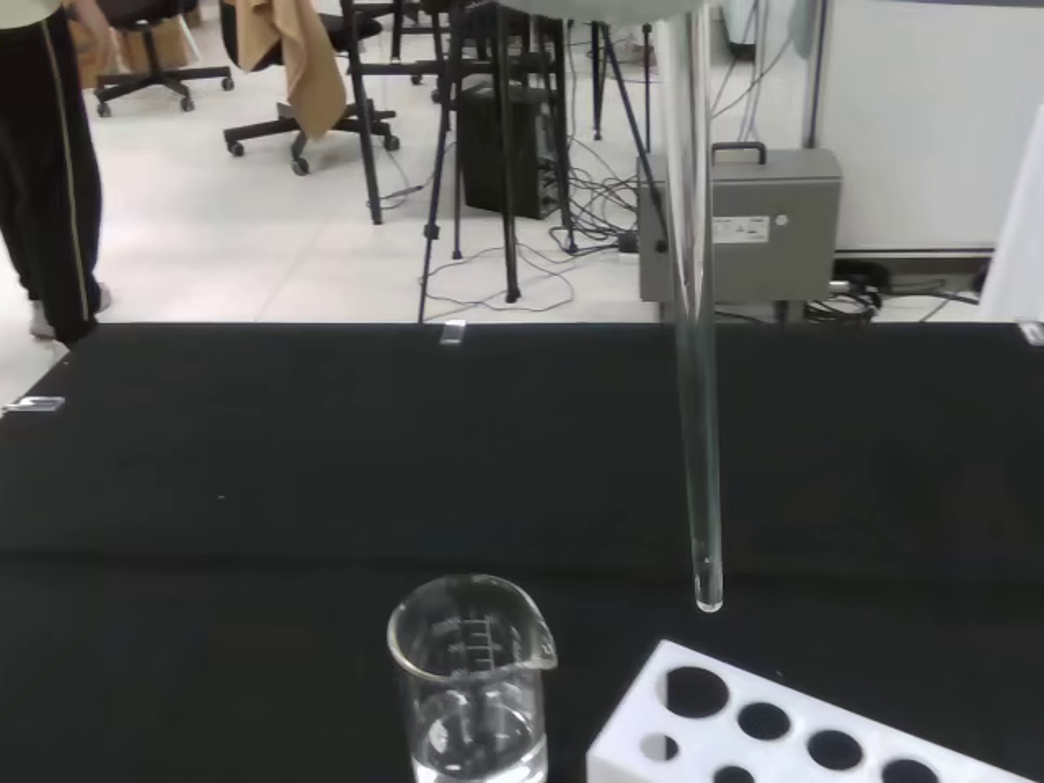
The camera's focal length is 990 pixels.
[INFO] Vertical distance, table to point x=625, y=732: 8.8 centimeters
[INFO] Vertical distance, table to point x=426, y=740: 5.3 centimeters
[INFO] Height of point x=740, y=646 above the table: 0.0 centimeters
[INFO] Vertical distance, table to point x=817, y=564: 0.0 centimeters
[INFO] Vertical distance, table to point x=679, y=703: 8.7 centimeters
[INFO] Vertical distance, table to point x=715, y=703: 8.7 centimeters
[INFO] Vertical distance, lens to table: 40.7 centimeters
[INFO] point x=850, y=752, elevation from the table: 8.5 centimeters
